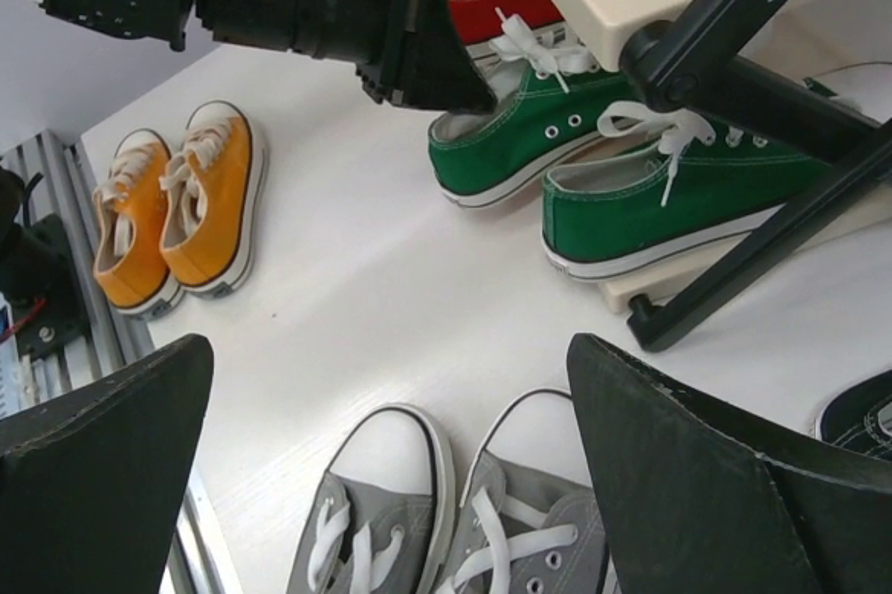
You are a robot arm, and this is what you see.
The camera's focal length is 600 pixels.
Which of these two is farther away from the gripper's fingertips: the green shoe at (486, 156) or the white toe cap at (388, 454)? the green shoe
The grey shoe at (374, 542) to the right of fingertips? no
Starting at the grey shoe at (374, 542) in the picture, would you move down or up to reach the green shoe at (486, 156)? up
